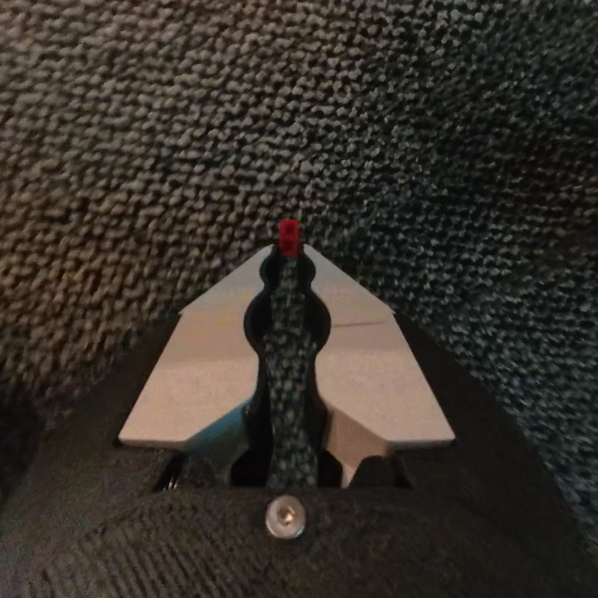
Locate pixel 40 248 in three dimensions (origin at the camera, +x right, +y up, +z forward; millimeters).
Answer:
(-131, 26, 167)

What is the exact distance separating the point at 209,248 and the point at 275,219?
0.123 ft

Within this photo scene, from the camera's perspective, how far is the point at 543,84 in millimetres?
178

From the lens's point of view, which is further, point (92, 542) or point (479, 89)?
point (479, 89)

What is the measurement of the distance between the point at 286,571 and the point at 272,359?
0.140m

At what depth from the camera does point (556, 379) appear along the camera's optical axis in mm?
199

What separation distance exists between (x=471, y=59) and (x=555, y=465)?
229 mm

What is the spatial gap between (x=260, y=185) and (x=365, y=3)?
0.106 meters

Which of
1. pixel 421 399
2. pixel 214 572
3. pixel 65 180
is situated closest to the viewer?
pixel 214 572

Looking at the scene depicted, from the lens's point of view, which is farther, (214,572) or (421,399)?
(421,399)

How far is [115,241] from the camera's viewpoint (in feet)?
0.559

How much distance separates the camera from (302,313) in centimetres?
18.4

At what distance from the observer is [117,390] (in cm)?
7.4

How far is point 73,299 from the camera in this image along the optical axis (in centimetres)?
17.2

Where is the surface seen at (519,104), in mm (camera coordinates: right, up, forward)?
(116, 104, 178)

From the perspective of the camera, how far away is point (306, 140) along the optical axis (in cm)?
17.2

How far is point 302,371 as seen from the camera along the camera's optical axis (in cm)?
18.8

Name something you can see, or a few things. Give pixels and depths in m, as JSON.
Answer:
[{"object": "small red lego brick", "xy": [288, 237], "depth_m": 0.147}]
